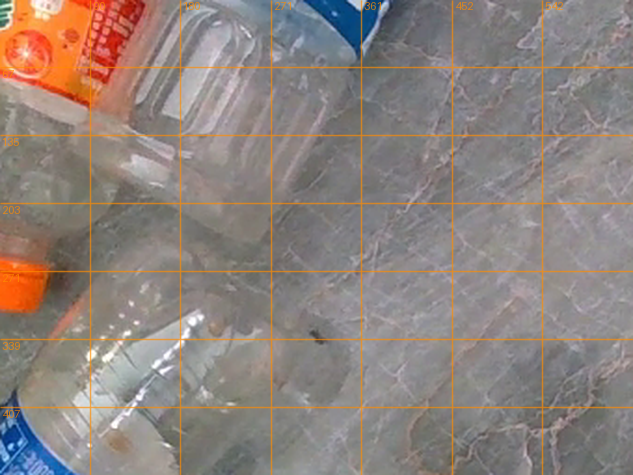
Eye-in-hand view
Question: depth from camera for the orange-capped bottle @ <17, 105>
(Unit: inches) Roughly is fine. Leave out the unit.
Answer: 9

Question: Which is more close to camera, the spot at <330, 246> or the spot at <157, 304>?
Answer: spot at <157, 304>

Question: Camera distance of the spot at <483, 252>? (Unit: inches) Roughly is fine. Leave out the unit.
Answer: 9

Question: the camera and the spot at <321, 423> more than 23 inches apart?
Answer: no

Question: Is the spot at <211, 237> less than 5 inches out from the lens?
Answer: no

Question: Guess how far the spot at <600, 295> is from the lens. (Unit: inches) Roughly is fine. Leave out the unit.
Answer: 9

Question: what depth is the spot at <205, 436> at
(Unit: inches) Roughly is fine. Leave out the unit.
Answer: 9

